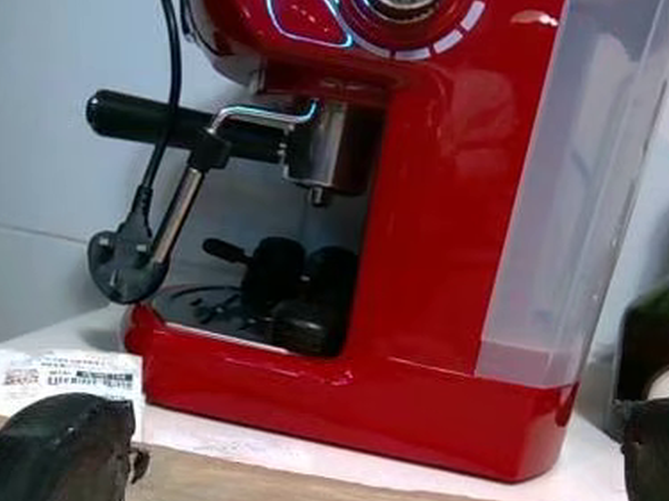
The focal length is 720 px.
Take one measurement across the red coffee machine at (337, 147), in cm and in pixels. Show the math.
Actual span: about 31.9 cm
Edge pixels: (94, 94), (631, 211)
Apparent span = sqrt((631 - 94)^2 + (211 - 94)^2) = 550 px
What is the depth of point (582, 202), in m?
0.343
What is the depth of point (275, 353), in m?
0.379
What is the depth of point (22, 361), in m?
0.376
